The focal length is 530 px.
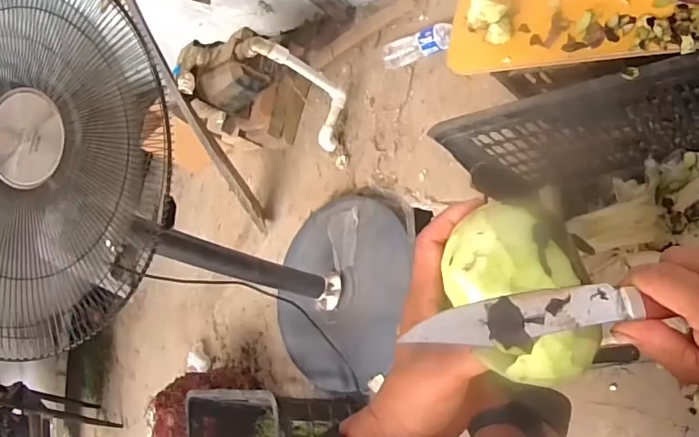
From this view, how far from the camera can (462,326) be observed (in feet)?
0.76

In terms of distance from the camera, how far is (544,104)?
0.64 m

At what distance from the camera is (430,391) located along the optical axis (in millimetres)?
260

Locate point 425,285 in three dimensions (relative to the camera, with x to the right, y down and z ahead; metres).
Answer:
(0.043, 0.039, 0.304)

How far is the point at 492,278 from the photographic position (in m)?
0.25

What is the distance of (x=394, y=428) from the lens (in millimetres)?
279

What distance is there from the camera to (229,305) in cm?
150.8

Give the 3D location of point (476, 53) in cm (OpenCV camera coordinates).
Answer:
(17.2, -23.1, 70.6)

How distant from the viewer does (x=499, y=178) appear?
83.4 cm

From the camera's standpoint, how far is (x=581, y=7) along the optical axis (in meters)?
0.61

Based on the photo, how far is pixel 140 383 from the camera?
5.769 ft

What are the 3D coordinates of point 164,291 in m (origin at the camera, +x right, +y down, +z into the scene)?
(-0.680, 0.259, 1.813)
